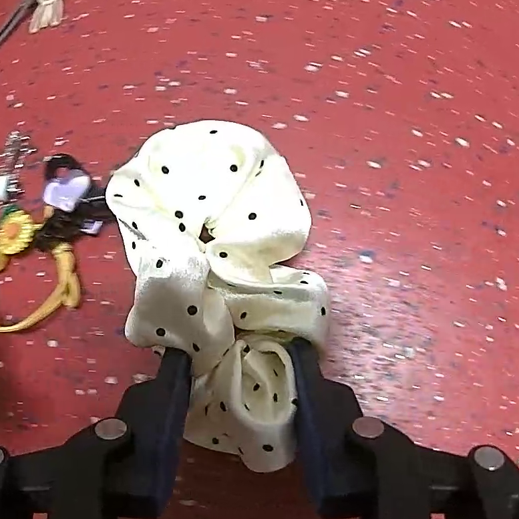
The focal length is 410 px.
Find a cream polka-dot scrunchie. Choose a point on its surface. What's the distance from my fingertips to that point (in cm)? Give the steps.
Where the fingertips would meet: pixel (240, 363), depth ~ 12.9 cm
Cream polka-dot scrunchie: pixel (222, 300), depth ~ 11.0 cm
Forward = object depth - fingertip depth = 11.0 - 12.9 = -1.9 cm
Right of the fingertips ~ -0.5 cm
Down from the fingertips ~ -2.3 cm
Total distance = sqrt(forward**2 + right**2 + down**2) = sqrt((-1.9)**2 + (-0.5)**2 + (-2.3)**2) = 3.0 cm
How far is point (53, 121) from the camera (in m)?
0.180
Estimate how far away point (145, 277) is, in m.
0.104
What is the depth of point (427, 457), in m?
0.070
